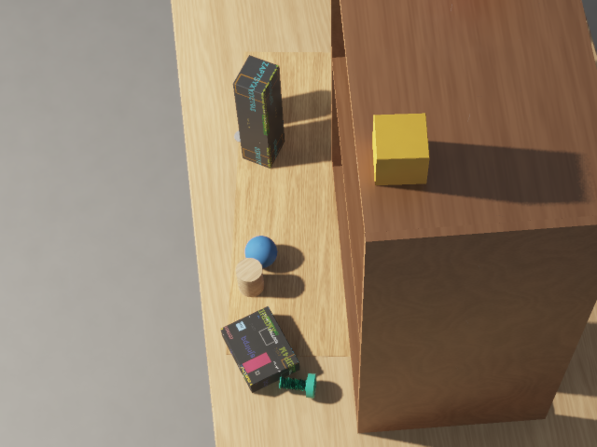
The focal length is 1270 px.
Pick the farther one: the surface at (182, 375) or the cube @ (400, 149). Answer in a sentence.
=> The more distant is the surface at (182, 375).
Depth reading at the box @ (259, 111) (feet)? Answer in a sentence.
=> It's roughly 5.4 ft from the lens.
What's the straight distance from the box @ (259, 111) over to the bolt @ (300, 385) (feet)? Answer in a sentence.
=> It's about 1.2 ft.
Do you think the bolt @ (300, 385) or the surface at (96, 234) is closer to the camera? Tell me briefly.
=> Should be the bolt @ (300, 385).
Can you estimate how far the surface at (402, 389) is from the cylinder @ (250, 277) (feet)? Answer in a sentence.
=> That's roughly 0.9 ft.
